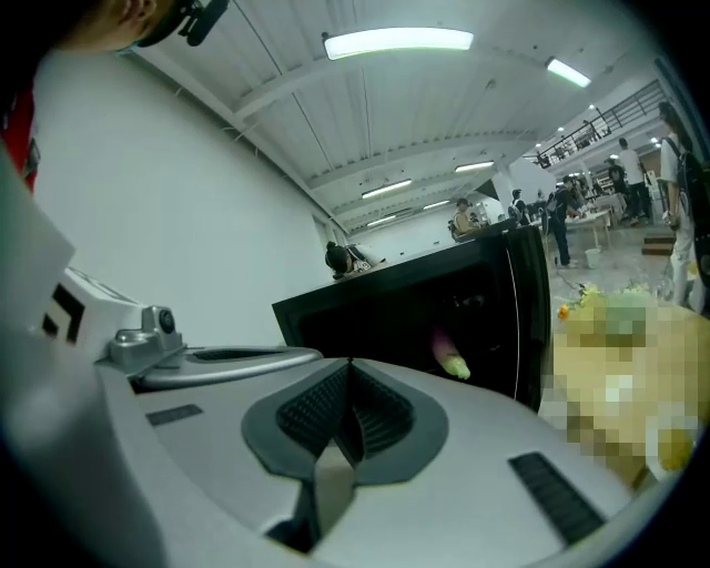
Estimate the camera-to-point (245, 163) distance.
About 1.41 m
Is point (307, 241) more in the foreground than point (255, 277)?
Nope
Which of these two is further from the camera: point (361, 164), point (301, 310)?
Point (361, 164)
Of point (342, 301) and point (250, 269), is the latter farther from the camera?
Yep
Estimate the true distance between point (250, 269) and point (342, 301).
About 1.30 m
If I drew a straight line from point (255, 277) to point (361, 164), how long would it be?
About 2.69 m
